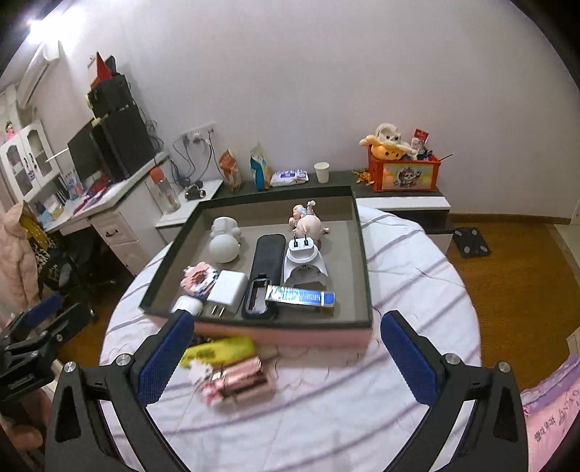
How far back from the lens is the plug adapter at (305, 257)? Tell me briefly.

Looks like 26.2 centimeters.

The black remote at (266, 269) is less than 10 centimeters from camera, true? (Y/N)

N

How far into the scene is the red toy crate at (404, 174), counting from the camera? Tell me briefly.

Around 86.6 centimeters.

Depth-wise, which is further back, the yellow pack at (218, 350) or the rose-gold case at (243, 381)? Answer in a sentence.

The yellow pack is farther.

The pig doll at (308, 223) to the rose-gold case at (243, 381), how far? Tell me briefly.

Looks like 21.5 centimeters.

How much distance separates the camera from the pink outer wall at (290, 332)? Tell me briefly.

Close to 20.6 centimeters.

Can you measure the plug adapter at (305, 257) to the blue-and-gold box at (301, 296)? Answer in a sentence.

My estimate is 4.5 centimeters.

